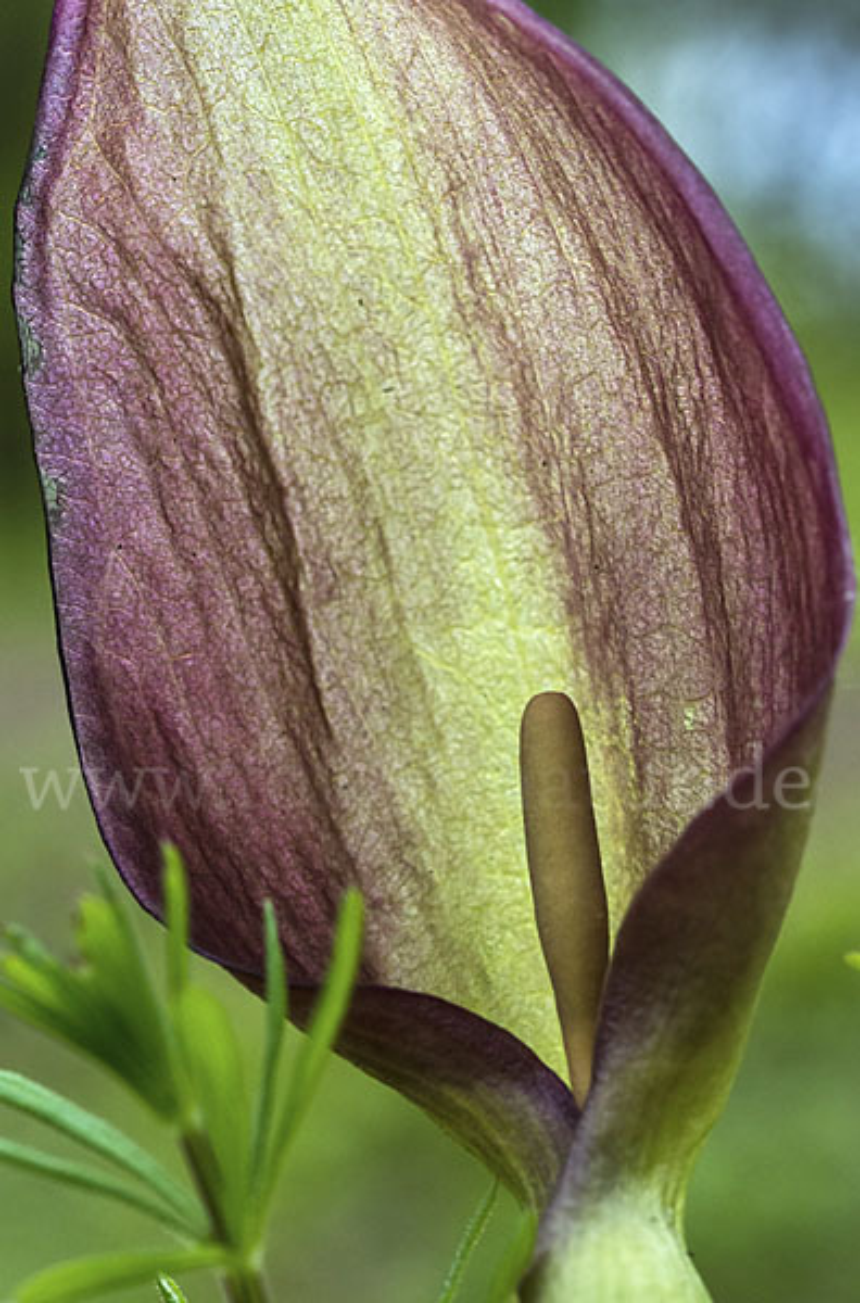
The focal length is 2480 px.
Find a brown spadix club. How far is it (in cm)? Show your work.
Position in the image: (563, 871)
Edge pixels: (546, 693), (580, 1106)
Size in pixels = √((580 - 546)² + (1106 - 693)²) = 414 px
Real size ≈ 5.3 cm
Distance = focal length × real size / size in pixels = 2480 × 5.3 / 414 = 31.7 cm
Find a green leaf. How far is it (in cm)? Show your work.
Position in the image: (320, 1030)
Edge pixels: (266, 1202), (359, 893)
Size in pixels = √((359 - 266)² + (1202 - 893)²) = 323 px
Real size ≈ 2.6 cm
Distance = focal length × real size / size in pixels = 2480 × 2.6 / 323 = 20.0 cm
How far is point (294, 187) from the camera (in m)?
0.331
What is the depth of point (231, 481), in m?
0.315
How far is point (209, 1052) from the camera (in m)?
0.199
